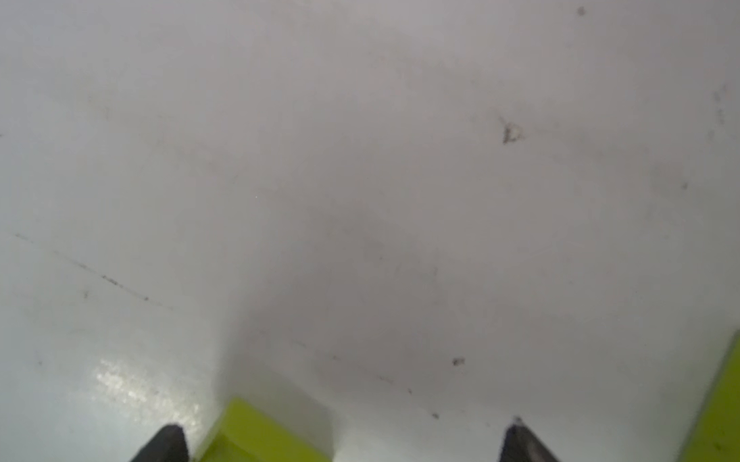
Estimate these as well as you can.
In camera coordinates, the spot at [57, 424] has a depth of 10.9 centimeters.
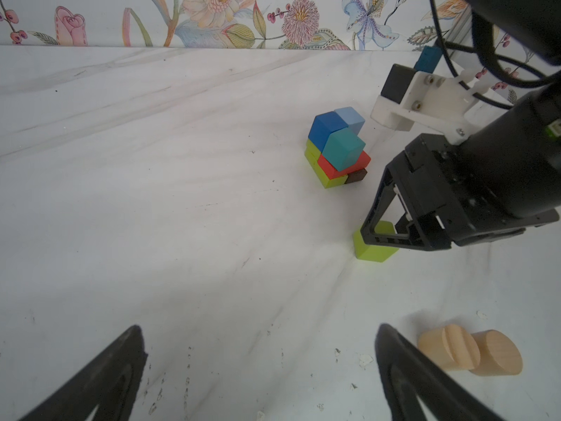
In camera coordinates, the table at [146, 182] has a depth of 25.5 centimeters.
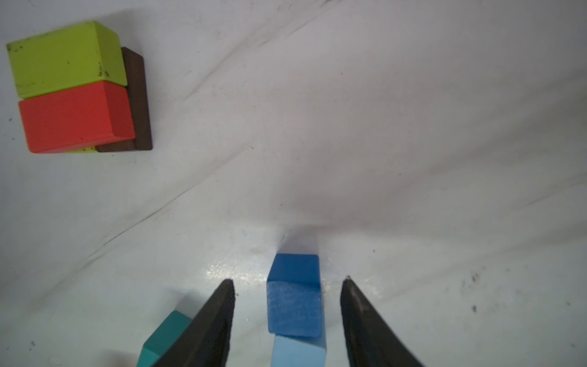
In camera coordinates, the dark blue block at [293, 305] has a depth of 11.2 centimeters.
